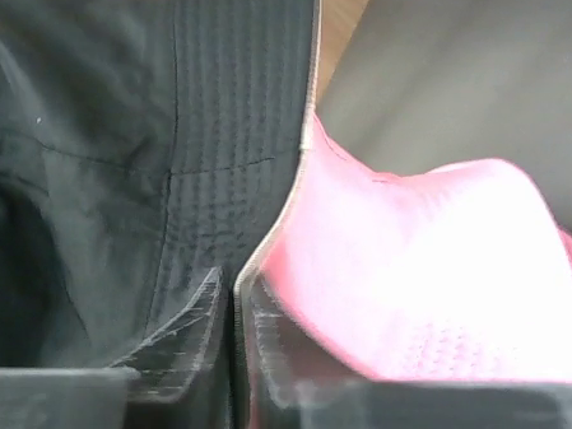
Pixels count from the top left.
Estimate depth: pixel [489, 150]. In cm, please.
39.4 centimeters
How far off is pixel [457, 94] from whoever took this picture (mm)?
445 millimeters
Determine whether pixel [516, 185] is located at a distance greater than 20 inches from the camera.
no
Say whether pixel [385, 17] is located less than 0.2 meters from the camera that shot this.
no
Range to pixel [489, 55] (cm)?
43.9 centimeters
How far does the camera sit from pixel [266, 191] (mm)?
151 millimeters
